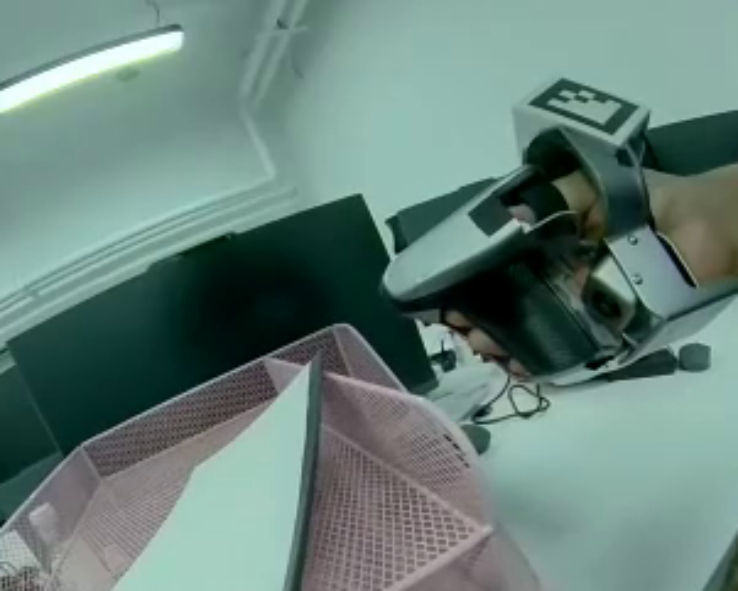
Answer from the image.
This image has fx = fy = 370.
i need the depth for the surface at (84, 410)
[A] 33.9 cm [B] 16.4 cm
A

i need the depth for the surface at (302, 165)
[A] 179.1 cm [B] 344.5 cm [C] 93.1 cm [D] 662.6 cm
B

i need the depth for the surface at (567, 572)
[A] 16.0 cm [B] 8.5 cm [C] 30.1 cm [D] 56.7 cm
C

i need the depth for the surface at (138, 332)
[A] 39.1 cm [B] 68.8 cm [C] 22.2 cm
A

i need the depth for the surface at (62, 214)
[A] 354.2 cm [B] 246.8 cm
B

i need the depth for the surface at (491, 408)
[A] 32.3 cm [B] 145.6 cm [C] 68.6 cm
C

